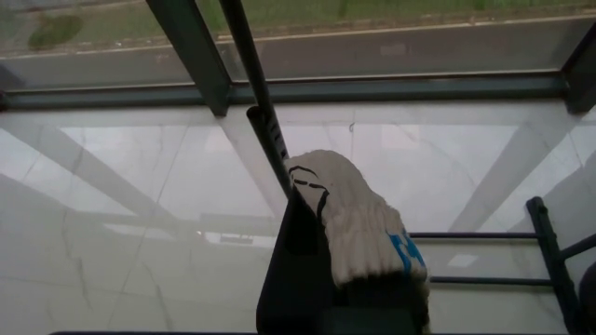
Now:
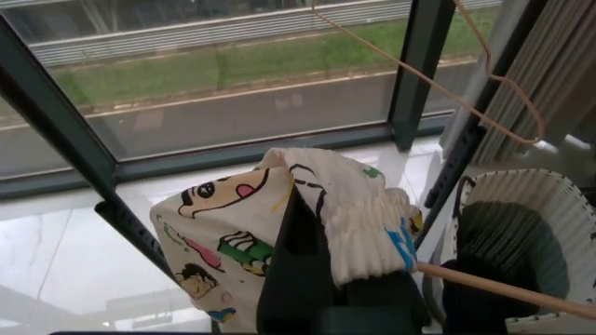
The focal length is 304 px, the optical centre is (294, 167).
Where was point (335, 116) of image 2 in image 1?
[489, 57]
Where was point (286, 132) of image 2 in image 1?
[418, 71]
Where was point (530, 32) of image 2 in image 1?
out of view
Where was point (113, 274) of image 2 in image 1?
[220, 193]
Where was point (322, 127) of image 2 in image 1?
[466, 70]
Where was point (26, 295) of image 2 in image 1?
[149, 195]
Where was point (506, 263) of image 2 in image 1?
out of view
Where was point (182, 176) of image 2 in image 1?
[294, 107]
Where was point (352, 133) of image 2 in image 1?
[505, 82]
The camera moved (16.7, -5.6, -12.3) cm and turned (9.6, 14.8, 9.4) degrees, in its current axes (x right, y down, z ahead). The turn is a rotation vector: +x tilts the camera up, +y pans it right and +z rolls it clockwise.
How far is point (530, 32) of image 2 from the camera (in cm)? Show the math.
Match in image 1: out of view, so can't triangulate
Estimated depth ≈ 102.1 cm
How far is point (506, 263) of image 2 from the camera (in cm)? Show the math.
Match in image 1: out of view, so can't triangulate
Estimated depth ≈ 110.4 cm
